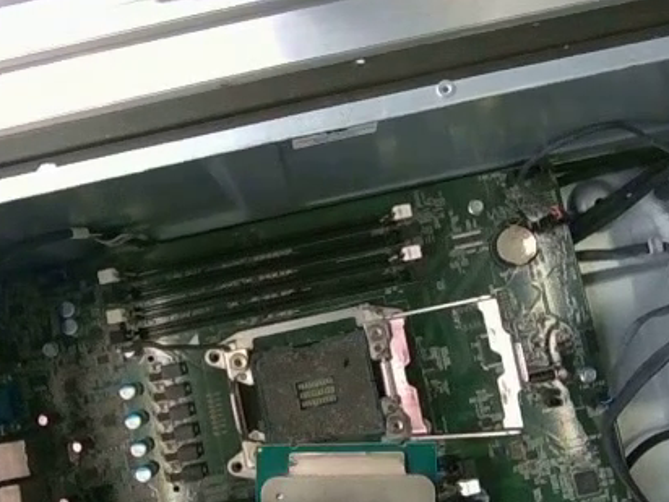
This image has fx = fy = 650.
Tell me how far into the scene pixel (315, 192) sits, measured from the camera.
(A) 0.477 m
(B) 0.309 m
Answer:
(B) 0.309 m
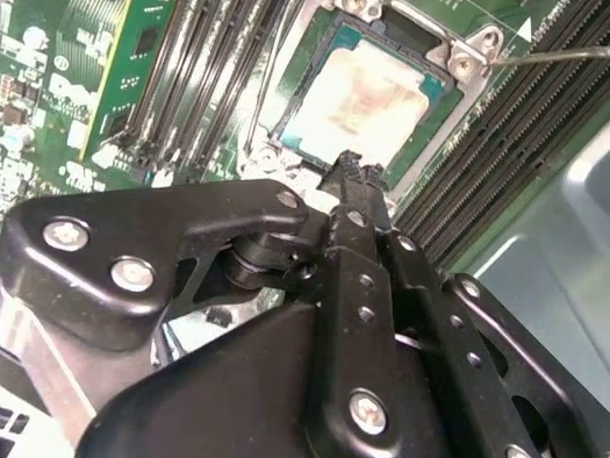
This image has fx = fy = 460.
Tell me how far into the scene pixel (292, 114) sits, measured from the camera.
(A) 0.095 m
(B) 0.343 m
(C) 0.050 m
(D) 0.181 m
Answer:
(D) 0.181 m
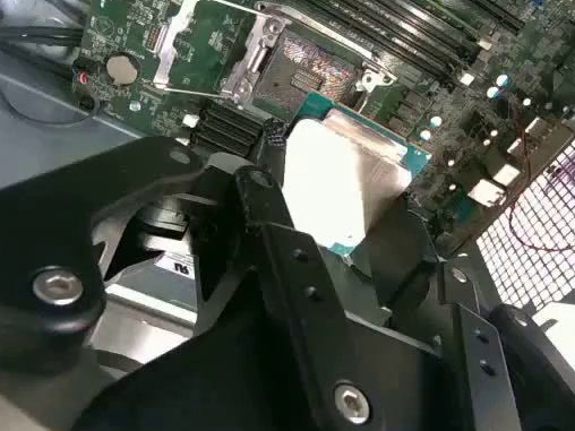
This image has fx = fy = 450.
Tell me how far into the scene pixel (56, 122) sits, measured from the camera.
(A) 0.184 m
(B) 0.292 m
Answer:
(B) 0.292 m
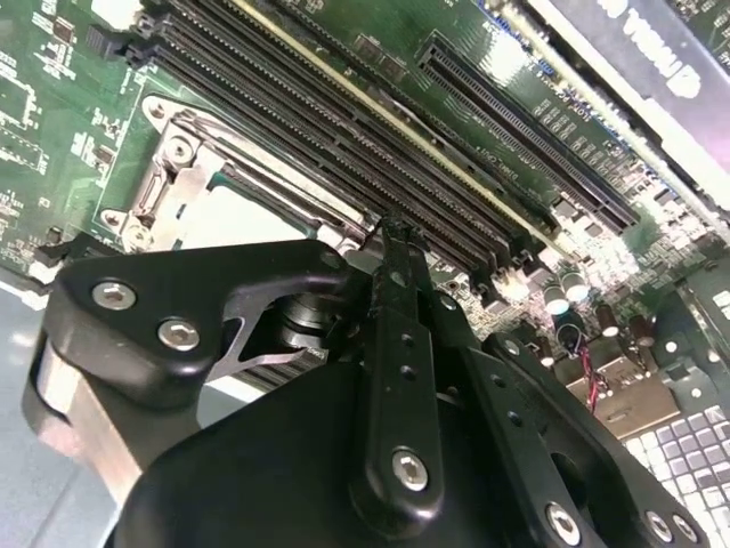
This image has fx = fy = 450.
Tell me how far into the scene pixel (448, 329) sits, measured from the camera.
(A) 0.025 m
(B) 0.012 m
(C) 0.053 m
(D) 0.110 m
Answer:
(D) 0.110 m
